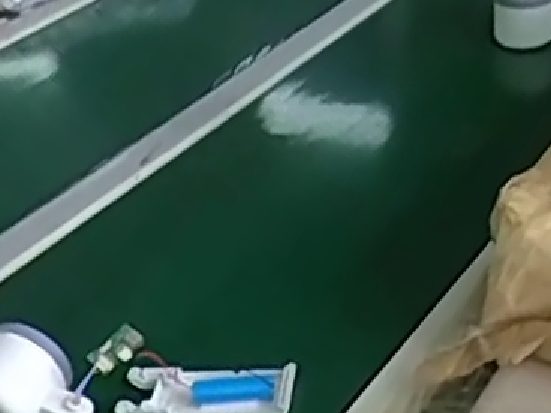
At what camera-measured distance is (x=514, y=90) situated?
980mm

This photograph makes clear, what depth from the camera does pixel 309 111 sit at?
1400 mm

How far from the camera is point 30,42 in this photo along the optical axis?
47.50 inches

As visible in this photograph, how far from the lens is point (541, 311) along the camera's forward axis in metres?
0.52

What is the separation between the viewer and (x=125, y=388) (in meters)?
0.60

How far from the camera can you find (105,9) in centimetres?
123.6

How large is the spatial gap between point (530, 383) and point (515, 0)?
1.623ft

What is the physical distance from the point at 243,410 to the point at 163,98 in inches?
51.38

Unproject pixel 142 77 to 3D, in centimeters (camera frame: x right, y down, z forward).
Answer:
(-23.2, -22.7, 178.6)

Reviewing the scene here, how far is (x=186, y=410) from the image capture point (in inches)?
22.99

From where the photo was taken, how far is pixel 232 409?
1.906 ft

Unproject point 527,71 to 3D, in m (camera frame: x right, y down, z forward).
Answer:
(0.249, -0.133, 0.963)

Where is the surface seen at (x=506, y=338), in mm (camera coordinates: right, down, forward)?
(127, 72, 525)

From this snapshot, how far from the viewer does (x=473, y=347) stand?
53.7 centimetres
